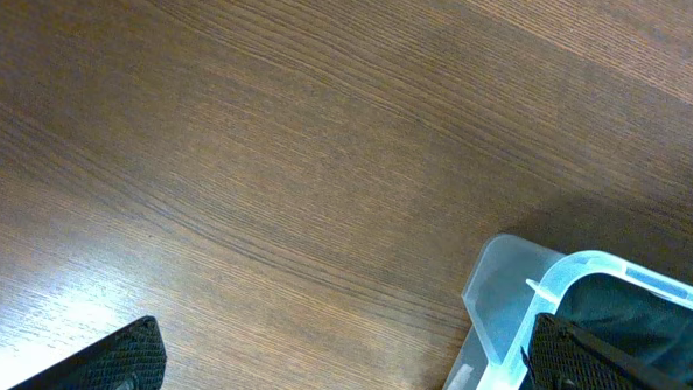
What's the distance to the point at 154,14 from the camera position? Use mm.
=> Depth: 314 millimeters.
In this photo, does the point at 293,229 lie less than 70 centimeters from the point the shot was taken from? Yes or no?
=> yes
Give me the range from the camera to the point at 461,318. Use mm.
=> 343 millimeters, roughly.
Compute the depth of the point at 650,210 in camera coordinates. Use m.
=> That's 0.328 meters.
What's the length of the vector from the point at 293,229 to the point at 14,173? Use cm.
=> My estimate is 24.9 centimeters.
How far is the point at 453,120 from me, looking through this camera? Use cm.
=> It's about 32.1 centimeters away.
